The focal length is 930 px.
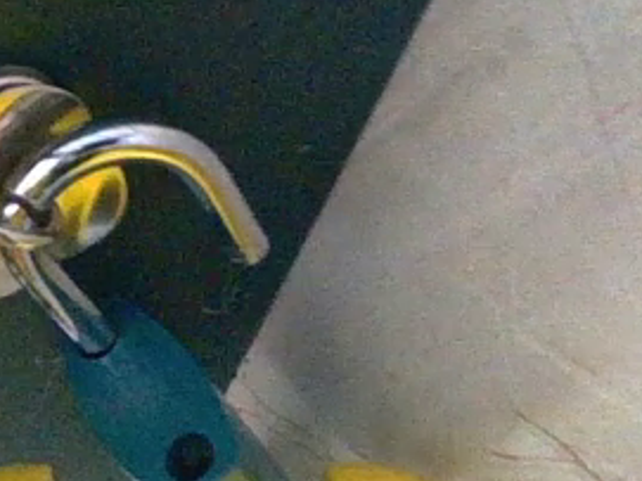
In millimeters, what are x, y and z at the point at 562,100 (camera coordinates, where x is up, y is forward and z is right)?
(13, 88, 22)

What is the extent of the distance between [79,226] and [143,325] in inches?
0.68

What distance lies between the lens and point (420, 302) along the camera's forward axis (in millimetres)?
102

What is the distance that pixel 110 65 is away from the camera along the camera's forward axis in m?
0.079

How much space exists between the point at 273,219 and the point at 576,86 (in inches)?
1.42

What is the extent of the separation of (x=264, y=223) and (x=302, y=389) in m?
0.022

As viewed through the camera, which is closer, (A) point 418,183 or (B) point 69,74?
(B) point 69,74

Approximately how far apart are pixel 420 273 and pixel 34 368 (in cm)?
4.2

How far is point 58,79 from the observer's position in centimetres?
7.7

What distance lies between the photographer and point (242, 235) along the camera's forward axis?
8.9 centimetres

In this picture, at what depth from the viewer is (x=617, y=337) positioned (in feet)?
0.283

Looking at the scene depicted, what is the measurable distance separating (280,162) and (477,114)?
0.021 metres

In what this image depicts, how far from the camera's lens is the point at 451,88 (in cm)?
9.7

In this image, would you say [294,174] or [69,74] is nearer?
[69,74]

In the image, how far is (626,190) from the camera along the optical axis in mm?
85

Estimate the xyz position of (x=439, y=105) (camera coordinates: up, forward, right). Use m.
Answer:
(0.014, 0.098, 0.012)

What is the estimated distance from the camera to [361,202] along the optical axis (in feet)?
0.349

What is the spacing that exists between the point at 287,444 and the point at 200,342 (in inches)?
0.66

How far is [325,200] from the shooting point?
0.360ft

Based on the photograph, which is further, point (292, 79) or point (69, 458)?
point (69, 458)

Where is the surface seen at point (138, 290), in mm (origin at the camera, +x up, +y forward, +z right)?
(-5, 100, -20)
